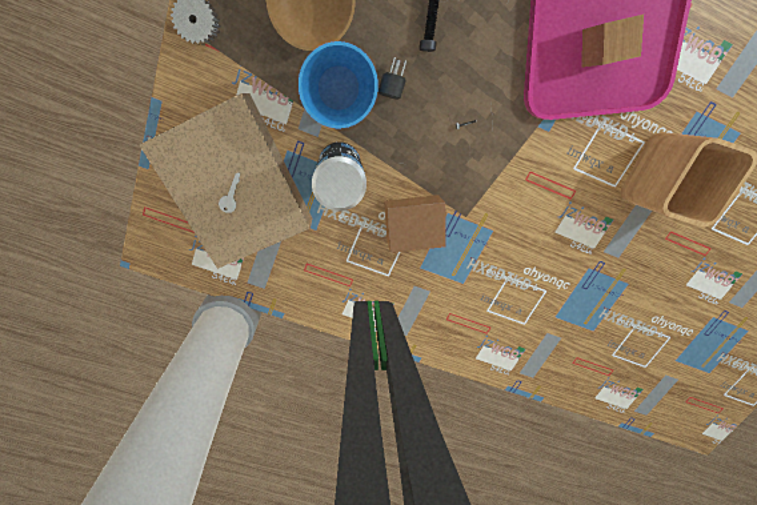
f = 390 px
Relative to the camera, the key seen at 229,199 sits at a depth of 45.8 cm.
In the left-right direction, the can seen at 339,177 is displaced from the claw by 1.5 cm to the left.
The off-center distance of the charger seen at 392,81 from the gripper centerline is 4.3 cm to the right.
